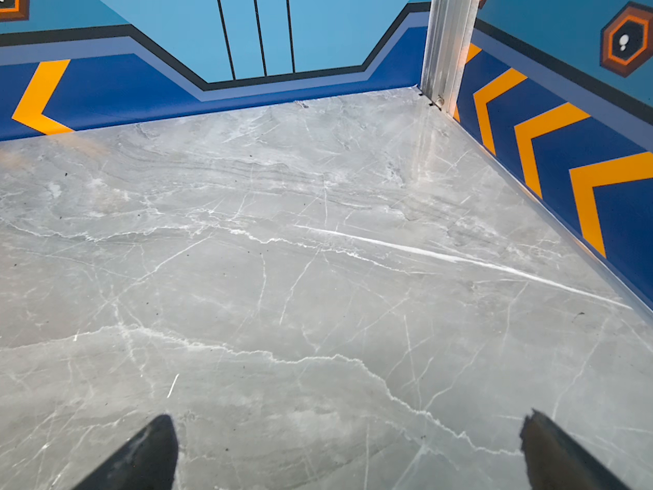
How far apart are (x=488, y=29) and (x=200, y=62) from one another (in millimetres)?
331

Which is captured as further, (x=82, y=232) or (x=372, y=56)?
(x=372, y=56)

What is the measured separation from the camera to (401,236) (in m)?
0.261

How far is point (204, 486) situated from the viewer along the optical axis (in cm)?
16.4

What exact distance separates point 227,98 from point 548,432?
0.447 meters

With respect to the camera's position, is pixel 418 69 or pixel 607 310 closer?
pixel 607 310

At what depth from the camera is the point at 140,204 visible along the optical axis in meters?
0.297

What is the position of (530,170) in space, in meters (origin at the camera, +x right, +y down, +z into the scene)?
(0.223, -0.077, 0.362)

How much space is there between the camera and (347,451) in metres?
0.169

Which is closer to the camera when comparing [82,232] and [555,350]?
[555,350]

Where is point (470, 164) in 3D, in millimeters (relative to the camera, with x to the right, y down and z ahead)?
(138, -73, 321)

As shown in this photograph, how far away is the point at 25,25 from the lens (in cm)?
34.7

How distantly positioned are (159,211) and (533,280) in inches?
11.20

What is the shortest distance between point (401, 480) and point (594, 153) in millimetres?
296

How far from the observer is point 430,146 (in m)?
0.343

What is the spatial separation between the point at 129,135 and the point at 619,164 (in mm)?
457

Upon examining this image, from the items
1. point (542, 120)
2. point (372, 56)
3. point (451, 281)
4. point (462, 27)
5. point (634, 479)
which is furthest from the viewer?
point (372, 56)

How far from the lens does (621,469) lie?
157mm

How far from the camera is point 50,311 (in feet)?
0.755

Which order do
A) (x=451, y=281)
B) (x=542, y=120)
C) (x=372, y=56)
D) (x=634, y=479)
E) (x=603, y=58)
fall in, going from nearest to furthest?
(x=634, y=479)
(x=451, y=281)
(x=603, y=58)
(x=542, y=120)
(x=372, y=56)

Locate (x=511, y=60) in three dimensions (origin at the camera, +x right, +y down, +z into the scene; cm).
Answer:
(20.0, -18.6, 35.5)

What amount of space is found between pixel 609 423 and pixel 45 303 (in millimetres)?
329

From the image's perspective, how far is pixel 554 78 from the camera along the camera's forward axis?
1.015 ft
